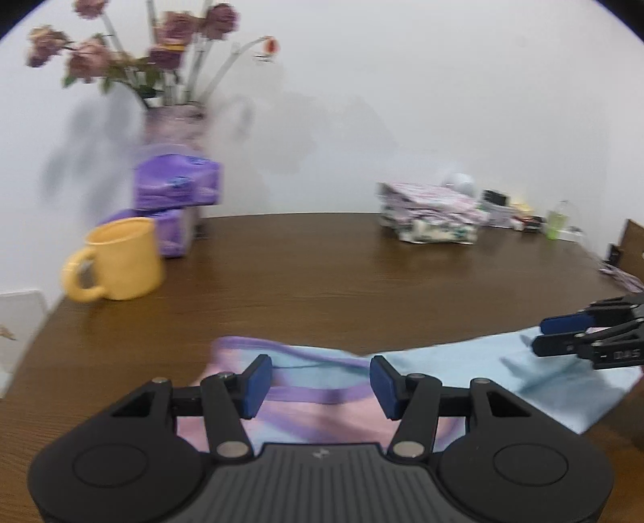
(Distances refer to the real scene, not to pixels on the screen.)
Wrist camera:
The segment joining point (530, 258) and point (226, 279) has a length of 62 centimetres.
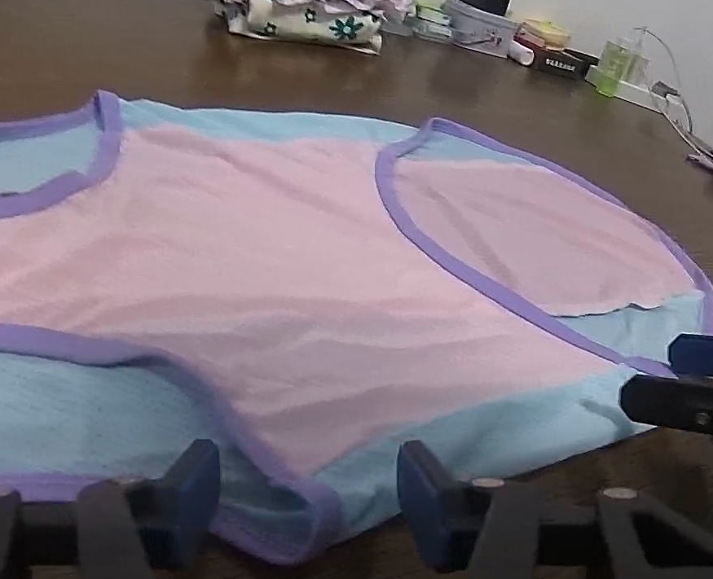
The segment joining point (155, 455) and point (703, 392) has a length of 19 centimetres.
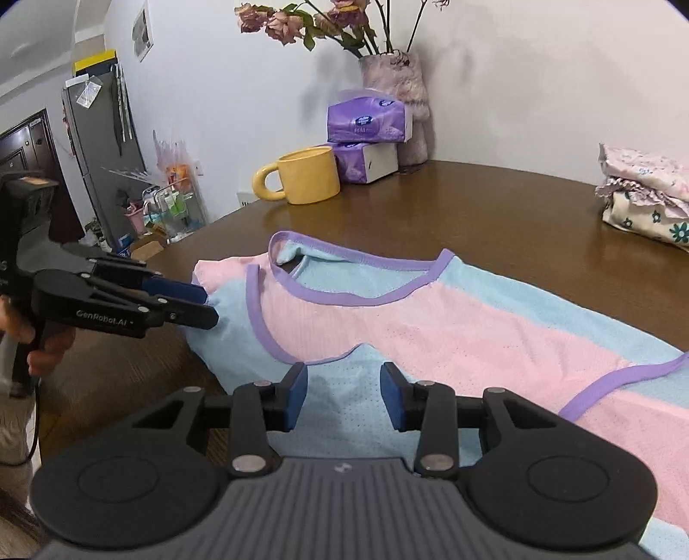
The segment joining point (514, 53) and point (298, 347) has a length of 63 centimetres.
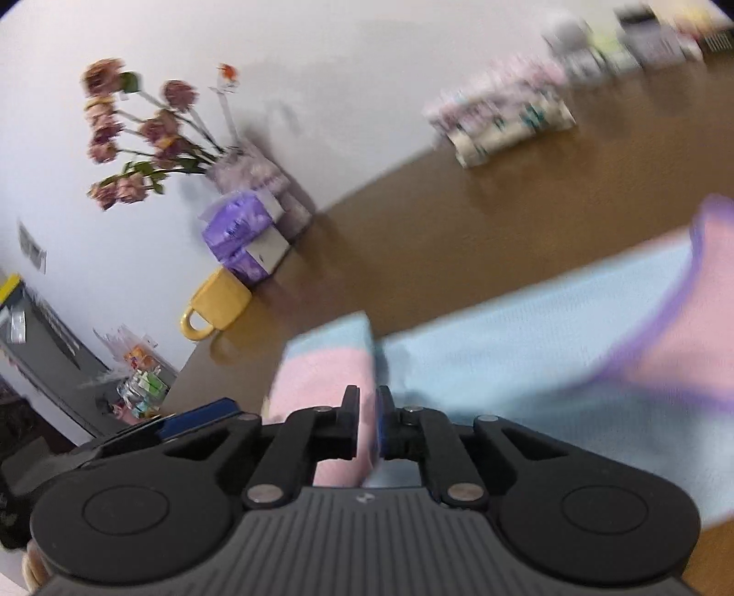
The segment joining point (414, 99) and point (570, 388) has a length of 61 centimetres.
